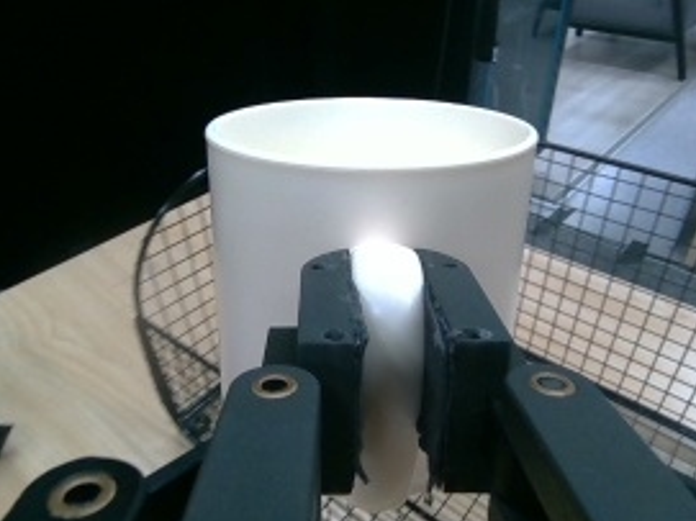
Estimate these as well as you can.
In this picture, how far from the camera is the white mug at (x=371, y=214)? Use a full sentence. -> By my estimate, the white mug at (x=371, y=214) is 3.7 in from the camera.
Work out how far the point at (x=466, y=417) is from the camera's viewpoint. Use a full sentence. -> From where the picture was taken, the point at (x=466, y=417) is about 3.0 in away.
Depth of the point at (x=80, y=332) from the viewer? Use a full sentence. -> In camera coordinates, the point at (x=80, y=332) has a depth of 17.5 in.
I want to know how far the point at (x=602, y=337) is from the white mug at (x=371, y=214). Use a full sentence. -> The white mug at (x=371, y=214) lies at a distance from the point at (x=602, y=337) of about 15.1 in.
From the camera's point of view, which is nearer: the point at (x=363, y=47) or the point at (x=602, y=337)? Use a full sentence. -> Between the point at (x=602, y=337) and the point at (x=363, y=47), the nearer to the camera turns out to be the point at (x=602, y=337).
